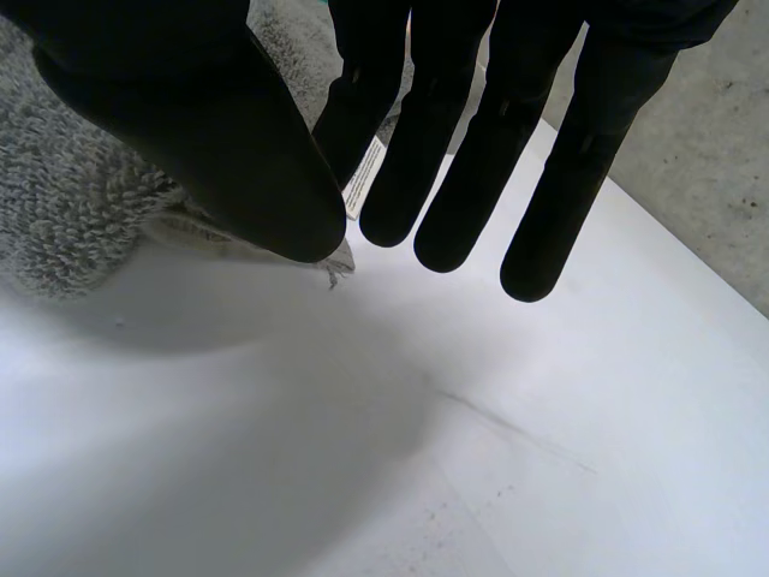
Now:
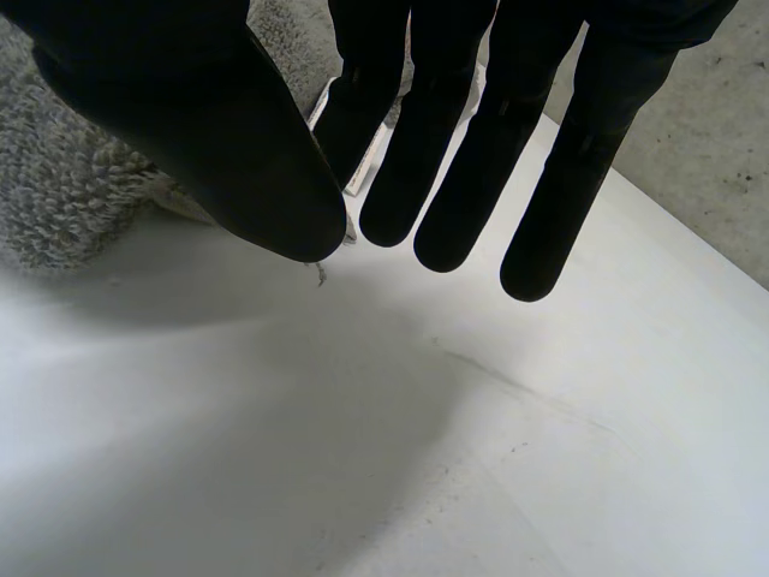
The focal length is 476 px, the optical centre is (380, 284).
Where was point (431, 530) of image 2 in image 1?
out of view
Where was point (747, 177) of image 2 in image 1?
[752, 203]
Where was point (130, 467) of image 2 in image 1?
[127, 513]
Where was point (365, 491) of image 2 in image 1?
[352, 537]
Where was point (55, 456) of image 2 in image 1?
[56, 503]
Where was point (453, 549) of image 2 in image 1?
out of view
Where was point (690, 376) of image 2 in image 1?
[680, 413]
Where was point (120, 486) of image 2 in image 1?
[117, 533]
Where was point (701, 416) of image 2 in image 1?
[688, 455]
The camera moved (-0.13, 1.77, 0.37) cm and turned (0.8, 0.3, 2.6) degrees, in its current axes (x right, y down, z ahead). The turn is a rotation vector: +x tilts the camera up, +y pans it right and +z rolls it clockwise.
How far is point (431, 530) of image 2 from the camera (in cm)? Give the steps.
Same point in image 1: out of view, so can't triangulate
Depth by eye ≈ 13.1 cm
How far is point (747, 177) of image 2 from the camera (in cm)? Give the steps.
Same point in image 1: (752, 203)
Lens distortion: small
With the camera's turn undone = (752, 203) rotated by (-0.8, -0.3, -2.6) degrees = (743, 194)
Disparity in y = 194 - 177 = 17 px
Pixels from centre = 194 - 284 = -90 px
Depth = (focal length × move down - pixels from centre × move ahead) / disparity = (476 × 1.77 - (-90) × 0.37) / 17 = (842.52 - (-33.3)) / 17 = 875.82 / 17 = 51.5 cm
